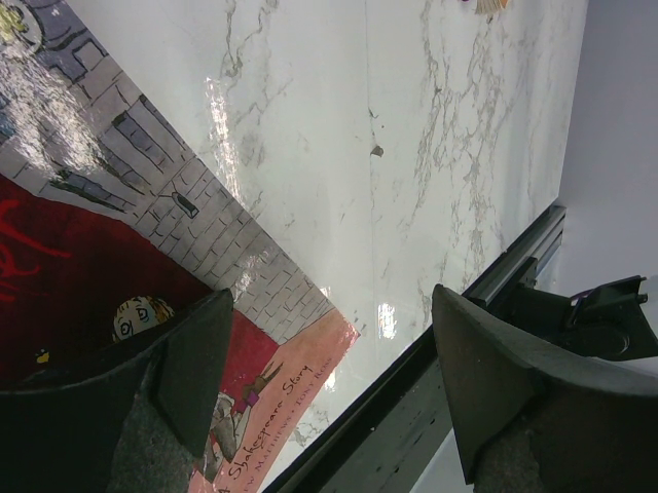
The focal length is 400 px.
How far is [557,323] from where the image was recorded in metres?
0.44

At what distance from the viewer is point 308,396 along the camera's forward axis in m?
0.20

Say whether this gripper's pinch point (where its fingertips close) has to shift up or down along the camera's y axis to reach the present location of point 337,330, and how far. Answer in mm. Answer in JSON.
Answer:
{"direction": "down", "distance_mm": 22}

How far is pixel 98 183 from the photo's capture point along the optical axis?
11.0 centimetres

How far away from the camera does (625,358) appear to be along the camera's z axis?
40.0 cm

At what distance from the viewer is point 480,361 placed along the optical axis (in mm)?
98

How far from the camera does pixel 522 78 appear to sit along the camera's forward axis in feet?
1.26

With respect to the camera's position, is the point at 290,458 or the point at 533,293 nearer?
the point at 290,458

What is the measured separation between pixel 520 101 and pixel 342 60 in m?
0.28

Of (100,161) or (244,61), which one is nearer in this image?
(100,161)

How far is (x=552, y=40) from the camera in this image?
436 millimetres

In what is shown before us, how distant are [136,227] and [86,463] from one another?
7.2cm

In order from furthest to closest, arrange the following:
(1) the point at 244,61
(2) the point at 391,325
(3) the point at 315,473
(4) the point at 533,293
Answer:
(4) the point at 533,293 > (2) the point at 391,325 > (3) the point at 315,473 > (1) the point at 244,61

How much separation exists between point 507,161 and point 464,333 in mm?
337

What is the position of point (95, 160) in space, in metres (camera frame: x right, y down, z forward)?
(-0.065, -0.024, 0.108)

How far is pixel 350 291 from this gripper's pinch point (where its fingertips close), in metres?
0.08

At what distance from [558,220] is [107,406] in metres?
0.73

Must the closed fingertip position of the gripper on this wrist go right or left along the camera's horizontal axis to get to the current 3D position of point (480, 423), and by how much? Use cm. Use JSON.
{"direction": "right", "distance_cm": 3.8}

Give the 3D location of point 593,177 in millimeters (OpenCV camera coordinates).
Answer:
(427, -118, 657)

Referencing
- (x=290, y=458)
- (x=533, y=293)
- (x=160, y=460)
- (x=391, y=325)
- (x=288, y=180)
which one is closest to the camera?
(x=160, y=460)

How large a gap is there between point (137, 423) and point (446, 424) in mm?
383

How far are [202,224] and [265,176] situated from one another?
38mm

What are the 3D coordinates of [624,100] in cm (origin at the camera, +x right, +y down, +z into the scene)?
(43.1, -22.1, 59.1)

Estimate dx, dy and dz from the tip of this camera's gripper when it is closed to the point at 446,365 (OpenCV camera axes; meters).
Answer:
(0.037, 0.019, -0.021)

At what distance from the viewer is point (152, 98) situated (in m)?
0.12

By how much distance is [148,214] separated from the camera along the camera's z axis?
0.402 ft

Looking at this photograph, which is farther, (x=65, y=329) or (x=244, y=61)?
(x=244, y=61)
